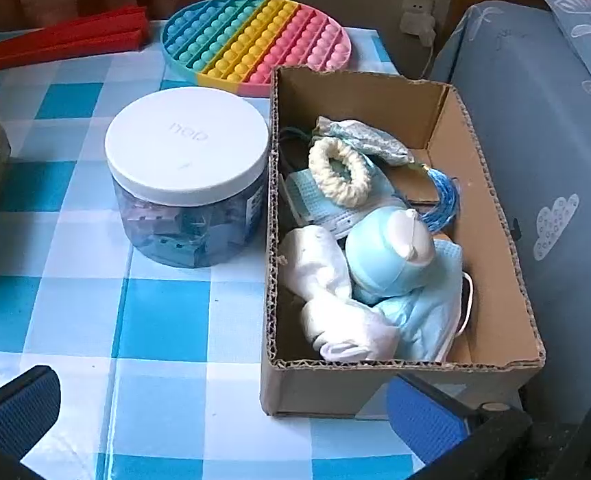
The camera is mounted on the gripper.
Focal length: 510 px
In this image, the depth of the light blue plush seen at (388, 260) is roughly 24.6 centimeters.
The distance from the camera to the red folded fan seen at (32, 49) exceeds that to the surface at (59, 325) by 16.6 centimeters.
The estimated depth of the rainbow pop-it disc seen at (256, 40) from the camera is 48.4 centimeters.
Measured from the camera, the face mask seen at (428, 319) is 26.1 centimeters away.
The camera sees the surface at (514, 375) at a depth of 21.9 centimeters.
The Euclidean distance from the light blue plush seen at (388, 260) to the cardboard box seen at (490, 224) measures 8.0 centimeters.
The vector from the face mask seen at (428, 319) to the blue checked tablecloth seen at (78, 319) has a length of 19.8 centimeters.
